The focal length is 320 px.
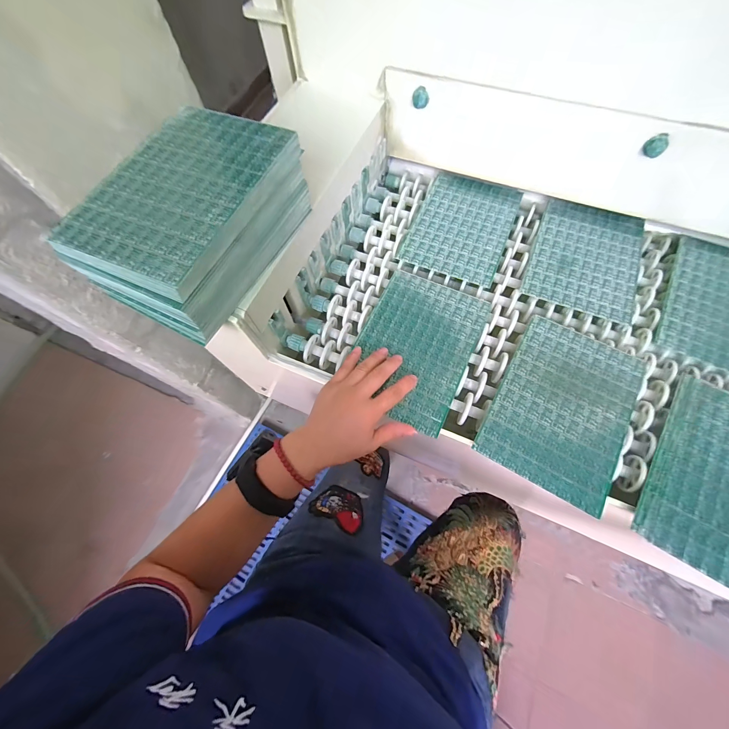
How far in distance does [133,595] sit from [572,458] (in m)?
0.438

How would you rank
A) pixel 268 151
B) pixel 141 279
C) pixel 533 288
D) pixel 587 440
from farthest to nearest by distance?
pixel 533 288 > pixel 587 440 > pixel 268 151 > pixel 141 279

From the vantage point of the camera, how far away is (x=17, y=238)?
17.46 inches

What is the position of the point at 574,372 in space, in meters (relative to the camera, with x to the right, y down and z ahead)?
(0.254, 0.010, 0.385)

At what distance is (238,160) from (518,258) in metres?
0.402

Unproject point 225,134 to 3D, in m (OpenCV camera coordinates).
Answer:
(-0.138, -0.230, 0.317)

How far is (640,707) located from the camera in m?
1.009

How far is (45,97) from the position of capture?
1.344 feet

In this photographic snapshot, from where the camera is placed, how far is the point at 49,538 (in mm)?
1337

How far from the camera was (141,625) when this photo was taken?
0.789 feet

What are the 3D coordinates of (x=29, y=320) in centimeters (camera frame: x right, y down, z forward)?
(-165.4, -21.9, 156.9)

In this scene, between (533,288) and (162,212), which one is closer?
(162,212)

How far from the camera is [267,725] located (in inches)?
7.28

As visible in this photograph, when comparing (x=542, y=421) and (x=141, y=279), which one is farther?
(x=542, y=421)

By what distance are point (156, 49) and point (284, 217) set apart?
0.462 meters

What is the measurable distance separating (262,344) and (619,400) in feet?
1.400

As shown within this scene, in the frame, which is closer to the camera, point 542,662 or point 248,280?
point 248,280

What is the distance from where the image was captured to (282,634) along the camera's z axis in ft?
0.868

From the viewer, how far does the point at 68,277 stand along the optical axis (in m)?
0.522

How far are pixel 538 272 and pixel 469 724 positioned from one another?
1.704 feet

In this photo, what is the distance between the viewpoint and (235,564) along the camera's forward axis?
35.1 cm

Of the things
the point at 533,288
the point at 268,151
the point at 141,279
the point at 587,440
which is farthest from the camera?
the point at 533,288

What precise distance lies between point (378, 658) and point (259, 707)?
0.117m
